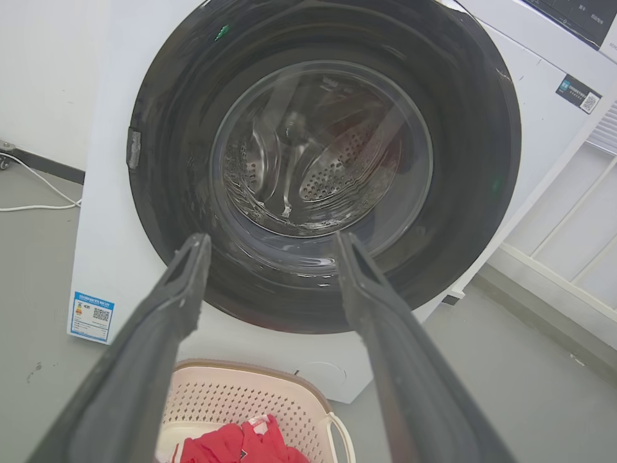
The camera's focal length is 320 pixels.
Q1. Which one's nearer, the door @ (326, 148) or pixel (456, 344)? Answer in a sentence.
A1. When the door @ (326, 148) and pixel (456, 344) are compared by distance to the camera, the closer is the door @ (326, 148).

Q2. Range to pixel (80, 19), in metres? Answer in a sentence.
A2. Along the camera's viewing axis, pixel (80, 19) is 0.763 metres out.

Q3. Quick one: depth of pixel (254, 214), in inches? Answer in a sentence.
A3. Pixel (254, 214) appears at a camera distance of 20.4 inches.

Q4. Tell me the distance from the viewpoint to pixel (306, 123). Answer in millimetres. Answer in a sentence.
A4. Seen from the camera, pixel (306, 123) lies at a depth of 446 millimetres.

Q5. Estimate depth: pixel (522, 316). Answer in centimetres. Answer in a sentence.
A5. The distance between the lens and pixel (522, 316) is 165.6 centimetres.

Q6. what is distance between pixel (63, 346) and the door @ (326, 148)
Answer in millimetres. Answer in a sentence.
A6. Going straight from pixel (63, 346) to the door @ (326, 148) covers 618 millimetres.

